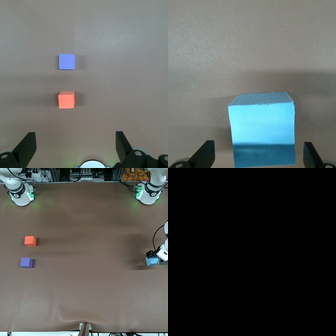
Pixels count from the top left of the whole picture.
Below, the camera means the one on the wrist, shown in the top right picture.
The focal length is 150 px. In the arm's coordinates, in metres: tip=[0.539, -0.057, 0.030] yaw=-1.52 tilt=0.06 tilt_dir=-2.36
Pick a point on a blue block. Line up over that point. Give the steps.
Blue block: at (261, 129)
Where the gripper would land: (259, 150)
Error right in the image ≈ 0.005 m
Error up in the image ≈ 0.036 m
Image right, in the arm's axes = (cos(yaw), sin(yaw)) = (cos(-1.52), sin(-1.52)) = (0.051, -0.999)
Image up, in the arm's axes = (-sin(yaw), cos(yaw)) = (0.999, 0.051)
Move = error right · image right + error up · image up = 0.005 · (0.051, -0.999) + 0.036 · (0.999, 0.051) = (0.036, -0.003) m
Target = tip + move = (0.539, -0.057) + (0.036, -0.003) = (0.575, -0.060) m
Length of the move = √(0.036² + (-0.003)²) = 0.036 m
Lined up before the move (within 0.02 m)? 0.036 ≥ 0.02, so no
